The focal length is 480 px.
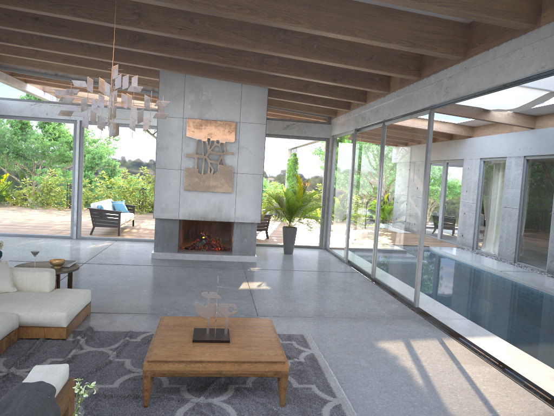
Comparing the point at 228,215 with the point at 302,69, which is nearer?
the point at 302,69

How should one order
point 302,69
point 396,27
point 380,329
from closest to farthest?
point 396,27 → point 380,329 → point 302,69

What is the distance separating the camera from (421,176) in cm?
671

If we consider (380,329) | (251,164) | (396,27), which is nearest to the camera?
(396,27)

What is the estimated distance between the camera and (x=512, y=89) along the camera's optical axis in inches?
337

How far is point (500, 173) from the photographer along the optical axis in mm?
11962

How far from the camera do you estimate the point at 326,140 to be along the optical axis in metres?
11.5

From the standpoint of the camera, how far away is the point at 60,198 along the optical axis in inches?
429

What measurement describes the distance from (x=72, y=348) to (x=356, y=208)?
6.39m

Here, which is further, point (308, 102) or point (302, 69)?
point (308, 102)

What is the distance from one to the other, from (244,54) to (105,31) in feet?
6.71

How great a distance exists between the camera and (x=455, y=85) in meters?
5.58

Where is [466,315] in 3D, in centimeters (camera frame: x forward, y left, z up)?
(665, -263, -149)

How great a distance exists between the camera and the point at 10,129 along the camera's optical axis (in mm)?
10635

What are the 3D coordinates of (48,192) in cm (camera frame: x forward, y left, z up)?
(1084, 515, 36)

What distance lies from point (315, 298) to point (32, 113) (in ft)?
25.6

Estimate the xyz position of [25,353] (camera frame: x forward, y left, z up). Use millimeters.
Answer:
(4243, 2227, -1285)

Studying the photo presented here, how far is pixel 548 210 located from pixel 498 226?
5.99ft

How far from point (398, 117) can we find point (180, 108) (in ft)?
13.1

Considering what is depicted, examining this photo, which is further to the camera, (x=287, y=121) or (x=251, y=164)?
(x=287, y=121)

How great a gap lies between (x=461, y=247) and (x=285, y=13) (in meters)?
10.2

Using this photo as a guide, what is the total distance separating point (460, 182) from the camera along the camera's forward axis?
13.9 m

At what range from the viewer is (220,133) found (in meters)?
9.08
